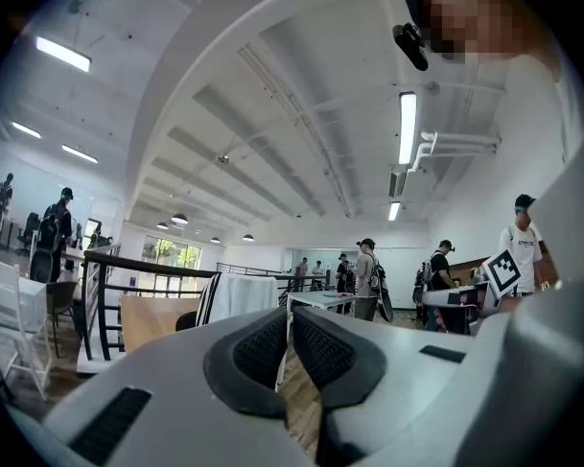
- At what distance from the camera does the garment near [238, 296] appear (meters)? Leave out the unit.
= 0.46
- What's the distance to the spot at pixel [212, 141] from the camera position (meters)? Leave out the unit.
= 2.76
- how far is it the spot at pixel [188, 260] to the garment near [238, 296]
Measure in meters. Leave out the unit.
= 6.87
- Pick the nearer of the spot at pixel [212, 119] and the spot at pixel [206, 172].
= spot at pixel [212, 119]
